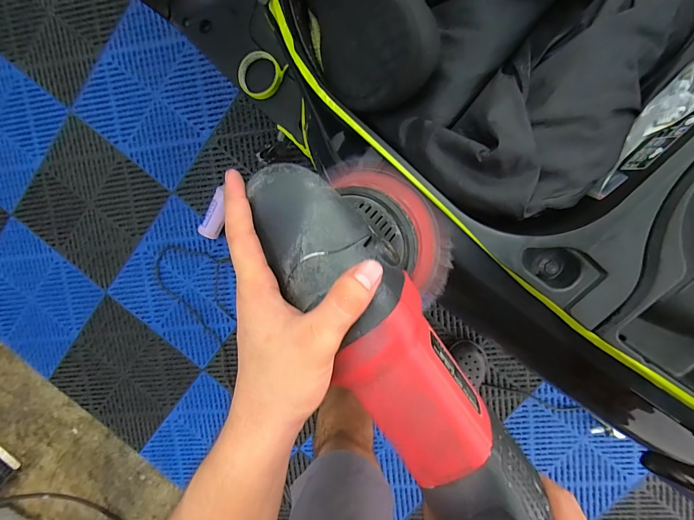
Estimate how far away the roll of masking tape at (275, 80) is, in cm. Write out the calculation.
Edge pixels: (272, 55), (246, 94)
True size ≈ 9.4 cm
Size in pixels = √((272 − 246)² + (94 − 55)²) = 47 px
Focal length ≈ 360 px
Depth = focal length × true size / size in pixels = 360 × 9.4 / 47 = 72.0 cm
